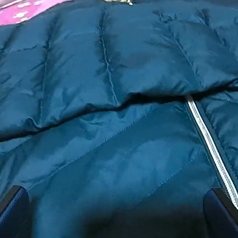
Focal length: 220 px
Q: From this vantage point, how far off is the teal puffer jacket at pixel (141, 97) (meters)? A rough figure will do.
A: The teal puffer jacket at pixel (141, 97) sits about 0.17 meters away.
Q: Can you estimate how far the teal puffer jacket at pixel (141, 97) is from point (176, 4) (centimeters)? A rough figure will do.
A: Approximately 17 centimeters.
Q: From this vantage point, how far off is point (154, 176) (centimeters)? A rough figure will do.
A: Somewhere near 13 centimeters.
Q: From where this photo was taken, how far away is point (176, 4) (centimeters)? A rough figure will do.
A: The camera is 26 centimeters from point (176, 4).
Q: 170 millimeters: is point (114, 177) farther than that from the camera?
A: no
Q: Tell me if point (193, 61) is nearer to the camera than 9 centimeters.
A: no
